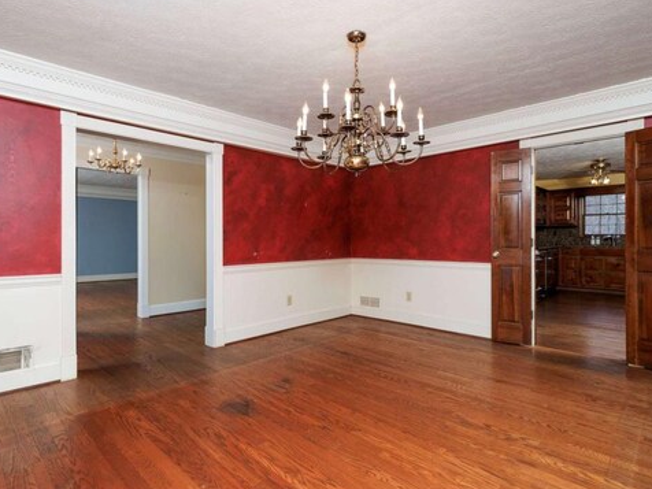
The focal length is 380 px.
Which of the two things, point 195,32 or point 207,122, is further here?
point 207,122

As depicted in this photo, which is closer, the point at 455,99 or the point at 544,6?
the point at 544,6

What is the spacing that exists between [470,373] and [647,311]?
5.86 ft

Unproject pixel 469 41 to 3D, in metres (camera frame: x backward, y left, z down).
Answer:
(-2.77, -1.04, -1.47)

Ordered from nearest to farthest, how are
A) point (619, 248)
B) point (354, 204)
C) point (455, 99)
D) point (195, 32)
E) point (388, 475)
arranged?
point (388, 475) < point (195, 32) < point (455, 99) < point (354, 204) < point (619, 248)

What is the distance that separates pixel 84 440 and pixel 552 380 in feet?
11.8

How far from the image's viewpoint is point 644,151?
3593mm

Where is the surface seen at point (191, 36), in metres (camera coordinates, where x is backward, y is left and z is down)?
(-2.74, 0.95, -1.47)

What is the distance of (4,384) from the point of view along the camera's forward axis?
3.11 m

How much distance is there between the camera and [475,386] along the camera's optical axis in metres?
3.18

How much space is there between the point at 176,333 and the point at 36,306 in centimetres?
195

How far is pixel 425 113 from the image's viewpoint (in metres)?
4.38

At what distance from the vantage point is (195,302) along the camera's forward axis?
6.78 metres

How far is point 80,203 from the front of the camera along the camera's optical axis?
11144mm

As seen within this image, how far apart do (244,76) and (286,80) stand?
37 cm

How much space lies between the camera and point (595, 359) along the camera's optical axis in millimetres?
3863

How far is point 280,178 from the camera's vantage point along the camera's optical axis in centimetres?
514

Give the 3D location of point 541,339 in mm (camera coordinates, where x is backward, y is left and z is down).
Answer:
(-4667, -2642, 1158)

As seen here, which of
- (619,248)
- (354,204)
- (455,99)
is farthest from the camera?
(619,248)

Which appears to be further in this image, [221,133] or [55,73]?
[221,133]

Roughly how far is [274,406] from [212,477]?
877 mm

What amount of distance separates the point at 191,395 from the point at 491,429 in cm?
221

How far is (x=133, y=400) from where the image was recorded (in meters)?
2.95
